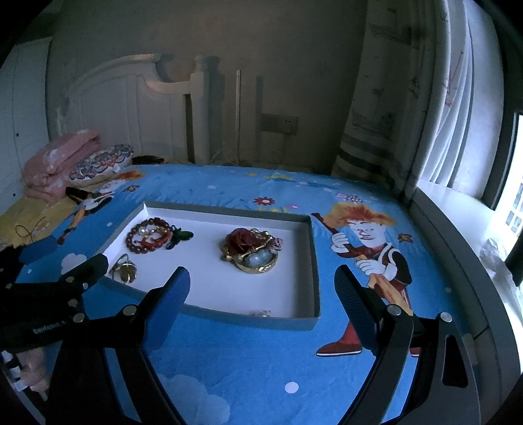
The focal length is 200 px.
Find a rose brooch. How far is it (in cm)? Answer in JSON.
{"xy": [253, 250], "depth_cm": 25.5}
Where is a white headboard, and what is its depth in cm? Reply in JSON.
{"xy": [122, 99], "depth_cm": 82.7}
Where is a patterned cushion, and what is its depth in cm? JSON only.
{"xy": [98, 165], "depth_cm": 64.5}
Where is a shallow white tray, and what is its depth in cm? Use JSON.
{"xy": [224, 293], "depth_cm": 22.6}
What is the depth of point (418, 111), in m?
0.321
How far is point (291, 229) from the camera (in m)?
0.321
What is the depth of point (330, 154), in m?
0.932
